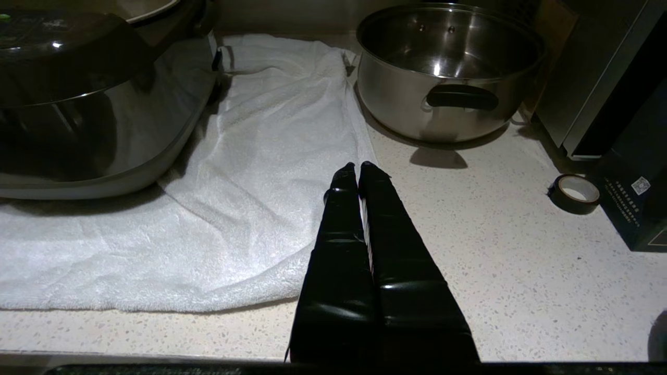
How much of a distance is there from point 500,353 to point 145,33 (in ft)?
1.448

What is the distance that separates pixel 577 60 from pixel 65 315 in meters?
0.604

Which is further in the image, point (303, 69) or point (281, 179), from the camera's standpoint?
point (303, 69)

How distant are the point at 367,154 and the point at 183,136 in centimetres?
22.9

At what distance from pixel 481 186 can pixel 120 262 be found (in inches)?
16.22

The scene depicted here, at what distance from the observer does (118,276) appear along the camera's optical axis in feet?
1.058

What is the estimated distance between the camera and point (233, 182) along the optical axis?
0.409m

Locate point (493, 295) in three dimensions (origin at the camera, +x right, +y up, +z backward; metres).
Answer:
(0.150, -0.100, -0.316)

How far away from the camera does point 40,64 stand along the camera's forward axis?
0.256 meters

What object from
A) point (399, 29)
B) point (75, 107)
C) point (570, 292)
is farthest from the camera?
point (399, 29)

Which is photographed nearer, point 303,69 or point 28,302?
point 28,302

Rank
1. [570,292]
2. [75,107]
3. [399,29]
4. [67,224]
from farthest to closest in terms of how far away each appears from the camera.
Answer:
[399,29] > [67,224] > [570,292] > [75,107]

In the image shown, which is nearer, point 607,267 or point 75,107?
point 75,107

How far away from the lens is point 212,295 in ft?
1.003

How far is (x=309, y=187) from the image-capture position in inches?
15.95

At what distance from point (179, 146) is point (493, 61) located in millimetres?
478

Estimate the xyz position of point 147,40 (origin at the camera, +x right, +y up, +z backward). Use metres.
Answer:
(-0.180, 0.143, -0.320)

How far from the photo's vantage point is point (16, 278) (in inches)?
12.69

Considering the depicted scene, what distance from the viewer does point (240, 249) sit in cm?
34.4

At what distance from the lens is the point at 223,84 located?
555 mm

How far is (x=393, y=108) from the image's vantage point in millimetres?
441

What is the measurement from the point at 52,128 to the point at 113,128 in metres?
0.044

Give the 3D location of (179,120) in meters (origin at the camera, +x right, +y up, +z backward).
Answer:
(-0.177, 0.079, -0.381)
